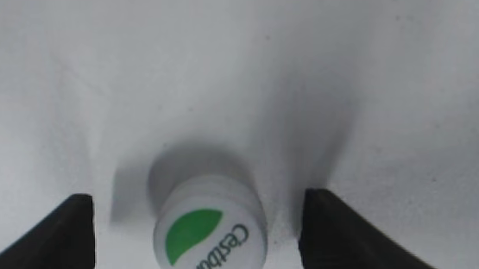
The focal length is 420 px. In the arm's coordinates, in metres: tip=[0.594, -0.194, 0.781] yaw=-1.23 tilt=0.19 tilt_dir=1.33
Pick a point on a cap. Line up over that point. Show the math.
Cap: at (210, 247)
Where the gripper would land: (200, 225)
Gap right in the picture ≈ 0.004 m
Gap up in the picture ≈ 0.003 m
Picture right, in the arm's axes = (cos(yaw), sin(yaw)) = (cos(-1.23), sin(-1.23)) = (0.334, -0.942)
Picture up, in the arm's axes = (-sin(yaw), cos(yaw)) = (0.942, 0.334)
Move = gap right × picture right + gap up × picture up = 0.004 × (0.334, -0.942) + 0.003 × (0.942, 0.334) = (0.004, -0.003) m
Goal = tip + move = (0.594, -0.194) + (0.004, -0.003) = (0.598, -0.197) m
Length of the move = √(0.004² + (-0.003)²) = 0.005 m
Lined up before moving (within 0.02 m)? 0.005 < 0.02, so yes
